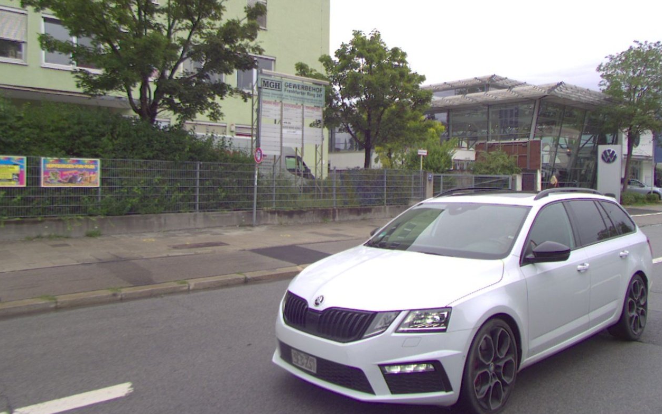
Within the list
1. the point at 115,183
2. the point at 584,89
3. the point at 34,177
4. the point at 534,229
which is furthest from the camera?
the point at 584,89

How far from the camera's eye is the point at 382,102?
57.1 feet

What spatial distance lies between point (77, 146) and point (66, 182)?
0.87 m

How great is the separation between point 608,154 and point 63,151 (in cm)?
3324

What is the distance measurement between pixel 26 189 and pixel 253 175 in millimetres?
5791

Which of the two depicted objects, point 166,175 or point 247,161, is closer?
point 166,175

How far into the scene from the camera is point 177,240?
11276 millimetres

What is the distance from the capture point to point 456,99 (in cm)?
3867

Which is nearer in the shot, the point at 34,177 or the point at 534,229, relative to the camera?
the point at 534,229

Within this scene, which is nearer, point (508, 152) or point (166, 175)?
point (166, 175)

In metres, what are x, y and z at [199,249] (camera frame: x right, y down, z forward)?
(-2.58, 0.80, 10.22)

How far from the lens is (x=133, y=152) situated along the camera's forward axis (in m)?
12.5

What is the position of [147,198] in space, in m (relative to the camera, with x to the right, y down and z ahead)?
(-4.45, -0.19, 12.55)

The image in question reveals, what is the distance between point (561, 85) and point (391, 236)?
3184cm

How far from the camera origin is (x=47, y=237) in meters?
10.9

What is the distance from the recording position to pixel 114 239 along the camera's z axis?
36.3ft

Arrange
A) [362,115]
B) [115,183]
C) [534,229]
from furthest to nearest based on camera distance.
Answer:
[362,115]
[115,183]
[534,229]

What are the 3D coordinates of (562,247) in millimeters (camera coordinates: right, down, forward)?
(1774, 293, 4098)

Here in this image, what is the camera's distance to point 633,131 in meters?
36.6

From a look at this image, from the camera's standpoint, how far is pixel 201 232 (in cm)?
1263

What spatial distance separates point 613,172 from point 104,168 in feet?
107

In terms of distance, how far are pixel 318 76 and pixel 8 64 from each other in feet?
36.9

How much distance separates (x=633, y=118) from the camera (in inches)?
1407
